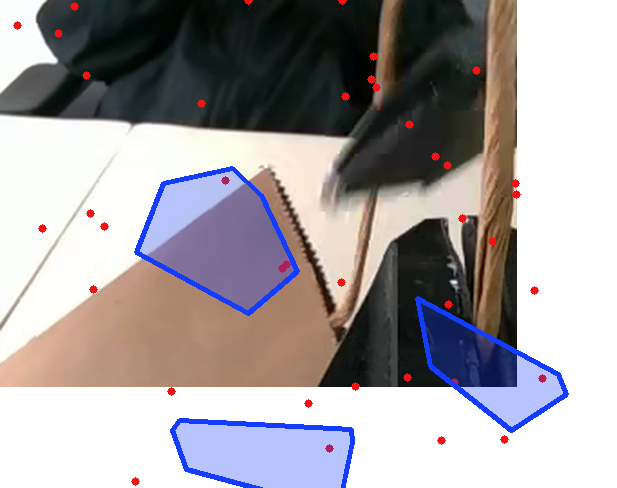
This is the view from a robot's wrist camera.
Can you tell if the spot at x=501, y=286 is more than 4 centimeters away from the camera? Yes.
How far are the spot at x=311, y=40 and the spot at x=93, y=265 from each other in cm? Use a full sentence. A straight line from the spot at x=311, y=40 to the spot at x=93, y=265 would be 54.1 centimeters long.
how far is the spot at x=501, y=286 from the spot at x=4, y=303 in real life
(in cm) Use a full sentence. The spot at x=501, y=286 lies at a distance from the spot at x=4, y=303 of about 40.7 centimeters.
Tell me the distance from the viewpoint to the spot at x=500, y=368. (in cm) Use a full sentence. The spot at x=500, y=368 is at a depth of 6.4 centimeters.
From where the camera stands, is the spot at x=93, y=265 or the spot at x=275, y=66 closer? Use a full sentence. Weighing the spot at x=93, y=265 against the spot at x=275, y=66 for camera distance, the nearer is the spot at x=93, y=265.
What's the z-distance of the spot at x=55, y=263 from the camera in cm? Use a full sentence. Looking through the camera, the spot at x=55, y=263 is about 47.1 centimeters away.
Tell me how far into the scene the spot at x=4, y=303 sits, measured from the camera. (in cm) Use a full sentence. From the viewpoint of this photo, the spot at x=4, y=303 is 43.7 centimeters away.
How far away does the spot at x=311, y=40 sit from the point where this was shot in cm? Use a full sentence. The distance from the camera to the spot at x=311, y=40 is 92.2 centimeters.
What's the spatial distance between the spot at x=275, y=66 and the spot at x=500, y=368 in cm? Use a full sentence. Measured in 3D, the distance from the spot at x=275, y=66 to the spot at x=500, y=368 is 86.6 centimeters.
